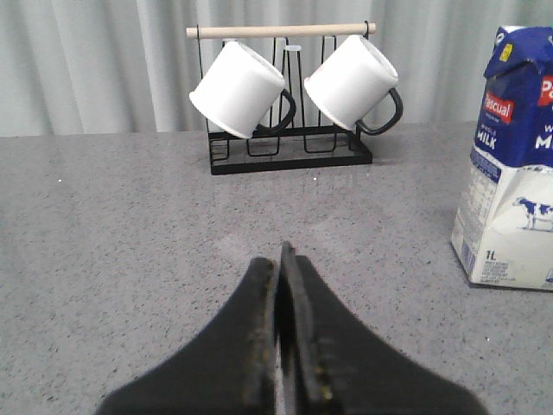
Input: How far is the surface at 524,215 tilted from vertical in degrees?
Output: 2°
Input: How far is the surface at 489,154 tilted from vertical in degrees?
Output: 2°
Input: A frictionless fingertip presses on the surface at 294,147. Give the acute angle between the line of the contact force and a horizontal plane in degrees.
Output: 89°
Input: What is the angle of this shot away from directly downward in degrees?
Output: 60°
